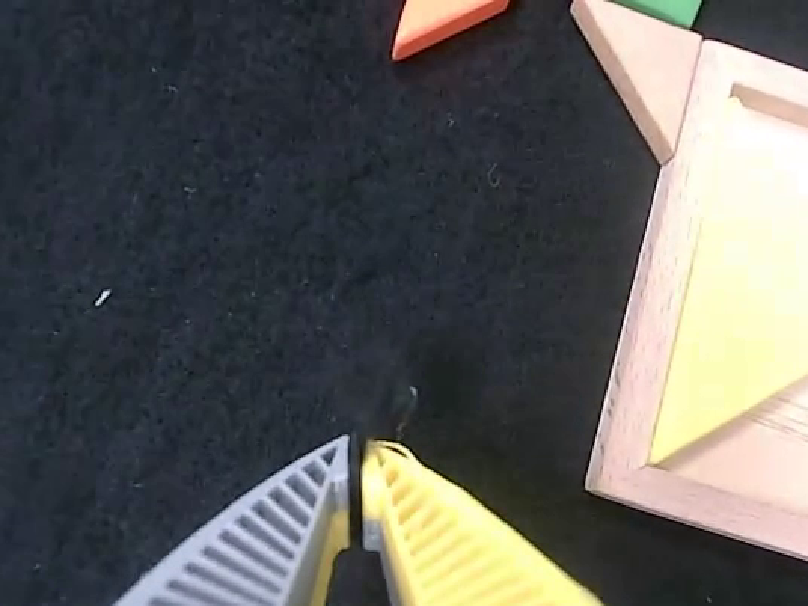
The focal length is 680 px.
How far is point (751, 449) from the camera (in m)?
0.163
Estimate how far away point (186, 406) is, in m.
0.153
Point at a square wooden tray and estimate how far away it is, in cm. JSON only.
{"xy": [636, 377], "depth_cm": 16.3}
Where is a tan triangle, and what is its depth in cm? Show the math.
Pixel: (636, 67)
Edge pixels: (614, 85), (699, 34)
Span in the image = √((699 - 614)² + (85 - 34)²) = 99 px
Physical span ≈ 2.7 cm
Depth = focal length × physical span / span in the image = 680 × 2.7 / 99 = 18.5 cm
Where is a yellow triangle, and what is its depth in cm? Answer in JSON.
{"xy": [772, 324], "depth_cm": 16.9}
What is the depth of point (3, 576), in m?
0.143
